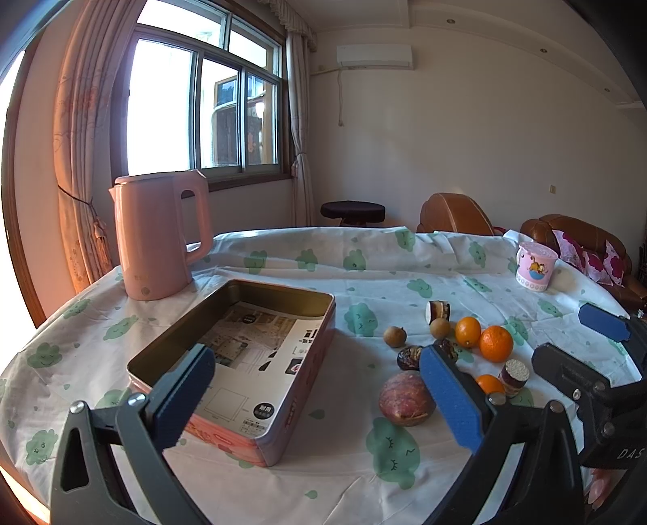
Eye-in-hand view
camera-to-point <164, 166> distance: 109 cm
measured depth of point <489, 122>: 169 cm
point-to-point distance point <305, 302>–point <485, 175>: 261 cm
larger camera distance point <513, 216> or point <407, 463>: point <513, 216>
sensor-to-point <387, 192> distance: 237 cm
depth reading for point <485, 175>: 194 cm
